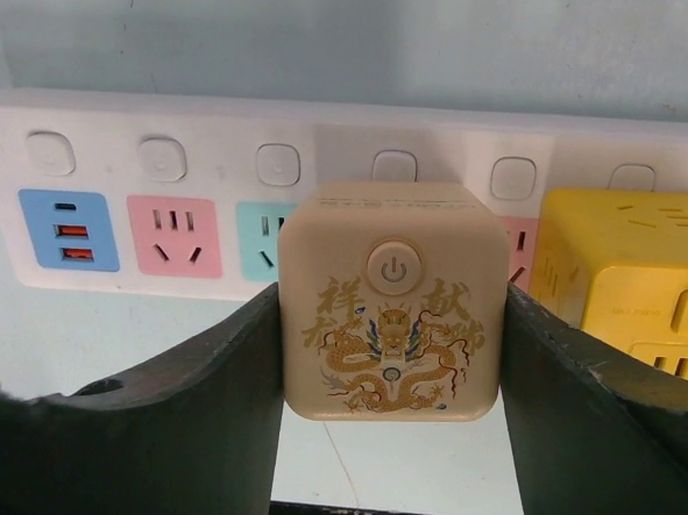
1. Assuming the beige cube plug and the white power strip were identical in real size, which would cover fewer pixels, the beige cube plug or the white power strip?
the white power strip
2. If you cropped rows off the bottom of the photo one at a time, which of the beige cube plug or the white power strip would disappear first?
the beige cube plug
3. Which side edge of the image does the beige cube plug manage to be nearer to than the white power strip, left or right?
right
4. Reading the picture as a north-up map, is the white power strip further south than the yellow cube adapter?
no
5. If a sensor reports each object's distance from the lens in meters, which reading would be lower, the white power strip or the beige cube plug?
the beige cube plug
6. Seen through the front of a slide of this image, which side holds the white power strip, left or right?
left
